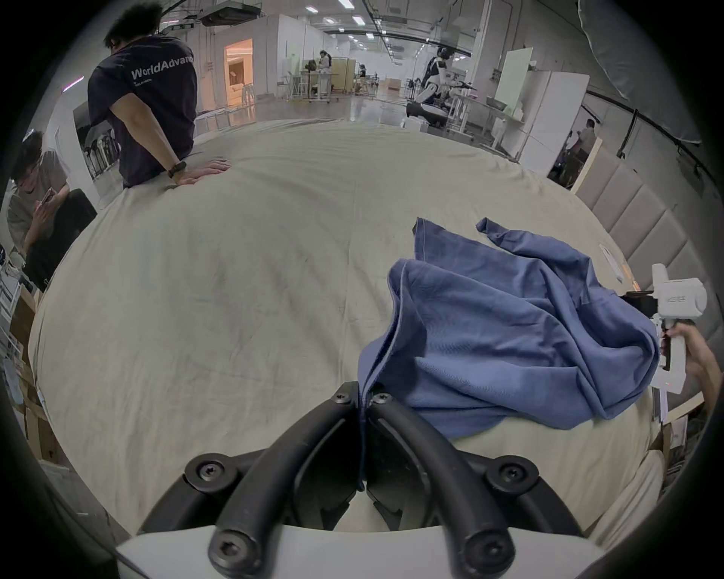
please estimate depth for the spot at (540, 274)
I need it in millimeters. 228 mm.
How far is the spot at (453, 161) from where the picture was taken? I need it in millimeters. 486 mm.
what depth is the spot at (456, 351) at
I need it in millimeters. 169 mm.
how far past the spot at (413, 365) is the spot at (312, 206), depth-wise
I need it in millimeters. 131 mm.
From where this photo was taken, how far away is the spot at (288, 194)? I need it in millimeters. 304 mm.
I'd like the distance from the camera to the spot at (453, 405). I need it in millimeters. 142 mm.
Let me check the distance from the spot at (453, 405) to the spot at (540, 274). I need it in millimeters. 222 mm.
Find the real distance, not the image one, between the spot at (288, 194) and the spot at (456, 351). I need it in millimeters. 313 mm.
